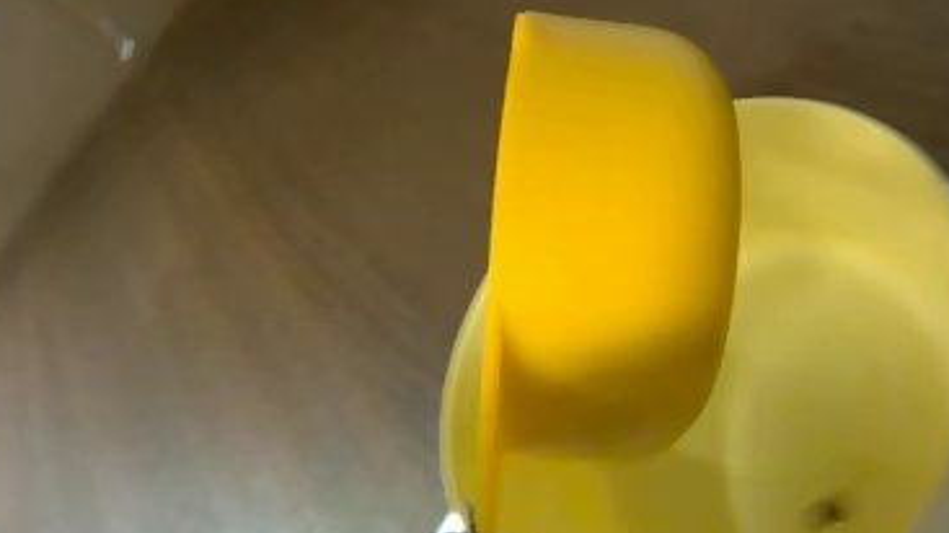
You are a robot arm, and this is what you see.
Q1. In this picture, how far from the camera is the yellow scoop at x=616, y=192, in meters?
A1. 0.107 m

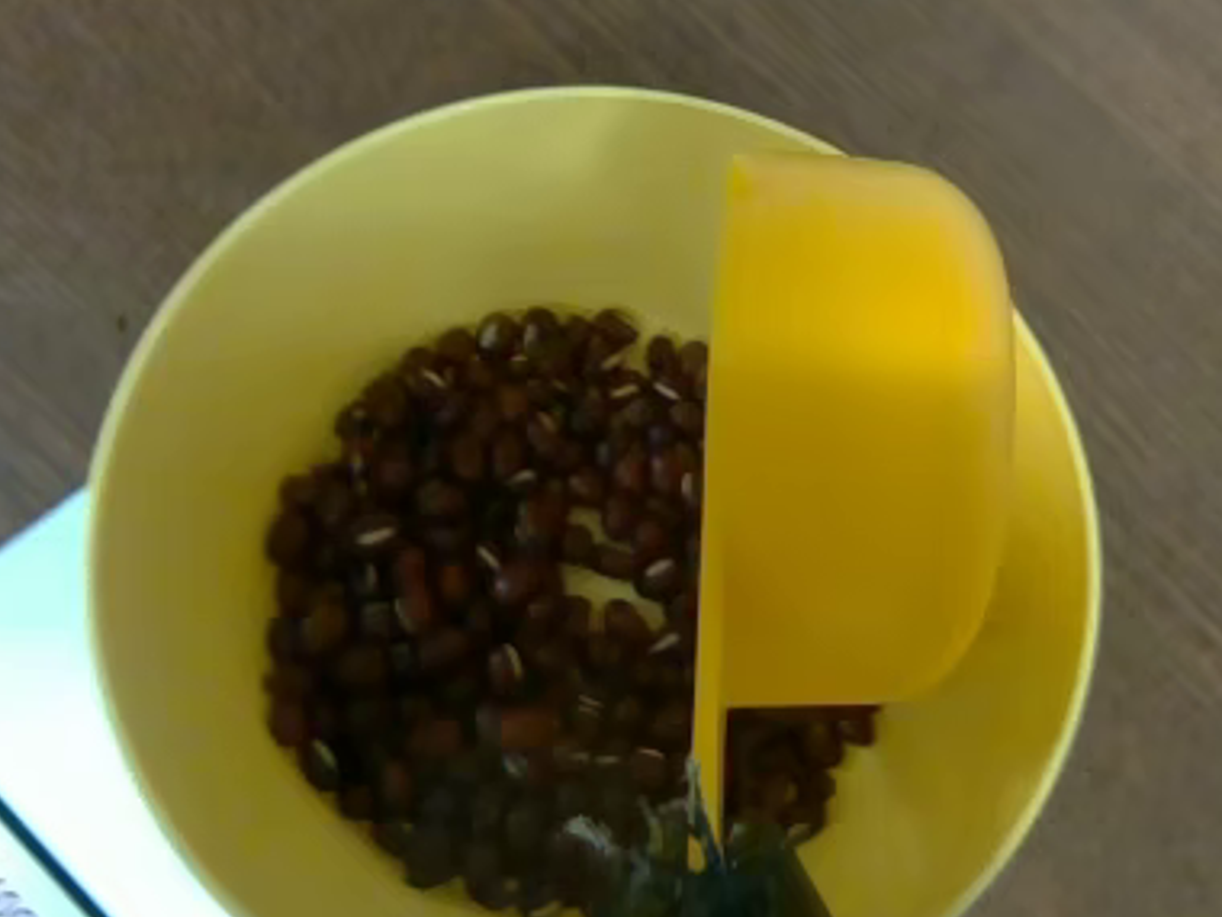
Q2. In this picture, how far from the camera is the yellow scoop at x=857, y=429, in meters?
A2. 0.109 m

